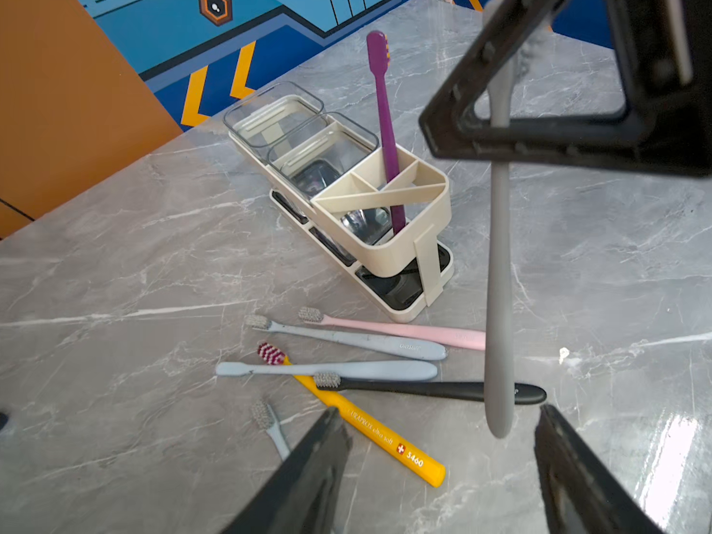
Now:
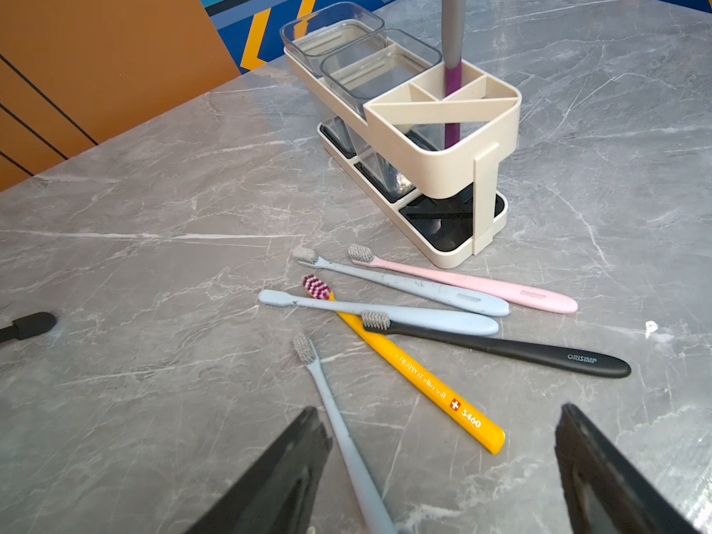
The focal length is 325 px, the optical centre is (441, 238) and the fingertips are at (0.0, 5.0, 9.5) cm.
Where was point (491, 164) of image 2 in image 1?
[429, 239]
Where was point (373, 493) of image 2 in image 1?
out of view
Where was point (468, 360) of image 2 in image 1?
[412, 404]
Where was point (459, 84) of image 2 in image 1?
[396, 170]
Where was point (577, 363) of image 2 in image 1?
[504, 395]
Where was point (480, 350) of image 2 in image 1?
[422, 394]
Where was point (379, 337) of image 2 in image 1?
[332, 394]
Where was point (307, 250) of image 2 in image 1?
[260, 318]
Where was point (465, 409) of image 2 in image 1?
[409, 452]
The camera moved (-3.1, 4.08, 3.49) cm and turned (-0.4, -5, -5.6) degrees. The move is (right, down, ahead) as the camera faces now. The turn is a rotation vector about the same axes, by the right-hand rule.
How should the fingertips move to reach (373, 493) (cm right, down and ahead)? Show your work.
Same point in image 1: out of view, so can't triangulate
Depth by eye ≈ 18.9 cm
Right of the camera ≈ -4.0 cm
Down from the camera ≈ 13.9 cm
Offset = (right, down, depth) - fingertips = (-4.0, 13.9, 18.9) - (0.0, 5.0, 9.5) = (-4.0, 8.9, 9.4) cm
Would the fingertips close on that exact spot? no
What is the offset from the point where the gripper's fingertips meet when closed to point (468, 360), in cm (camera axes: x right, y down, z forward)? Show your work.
Same point in image 1: (412, 404)
Lens distortion: small
Corrected for the turn = (412, 404) rotated by (0.4, 5, 5.6) degrees = (425, 398)
Shift in x = 425 - 468 = -43 px
Pixels from centre = 425 - 441 = -16 px
Depth = (focal length * move right - pixels from centre * move ahead) / shift = (325 * (-3.1) - (-16) * 3.49) / (-43) = (-1007.5 - (-55.84)) / (-43) = -951.66 / (-43) = 22.1 cm
Right of the camera ≈ 1.8 cm
Down from the camera ≈ 7.8 cm
Offset = (right, down, depth) - fingertips = (1.8, 7.8, 22.1) - (0.0, 5.0, 9.5) = (1.8, 2.8, 12.6) cm
Would the fingertips close on that exact spot? no
